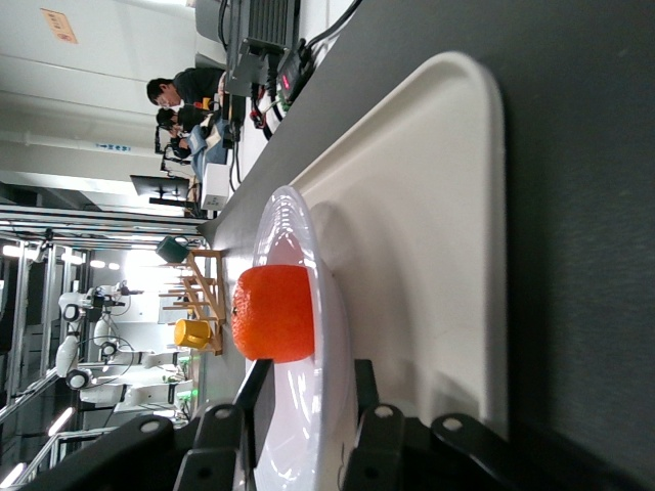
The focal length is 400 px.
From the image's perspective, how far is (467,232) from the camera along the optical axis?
139mm

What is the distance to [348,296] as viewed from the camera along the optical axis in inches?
9.22

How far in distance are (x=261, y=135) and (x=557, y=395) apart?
2.029 ft

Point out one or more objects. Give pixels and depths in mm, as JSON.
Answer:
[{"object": "orange", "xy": [274, 313], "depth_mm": 240}]

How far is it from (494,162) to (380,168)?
0.089m

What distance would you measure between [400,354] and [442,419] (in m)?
0.065

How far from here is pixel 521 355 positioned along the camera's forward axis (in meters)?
0.118

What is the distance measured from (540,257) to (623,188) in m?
0.028

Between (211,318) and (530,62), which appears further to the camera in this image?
(211,318)

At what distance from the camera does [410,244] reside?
173 mm

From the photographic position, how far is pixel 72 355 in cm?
242.9

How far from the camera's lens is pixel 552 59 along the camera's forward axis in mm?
113

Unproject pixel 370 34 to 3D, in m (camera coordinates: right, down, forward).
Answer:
(0.024, -0.127, 0.234)

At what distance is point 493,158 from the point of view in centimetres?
12.2

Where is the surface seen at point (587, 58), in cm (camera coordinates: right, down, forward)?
(6.8, -5.0, 10.3)

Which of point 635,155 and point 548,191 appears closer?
point 635,155

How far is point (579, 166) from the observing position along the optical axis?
104mm

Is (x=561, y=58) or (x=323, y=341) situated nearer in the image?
(x=561, y=58)
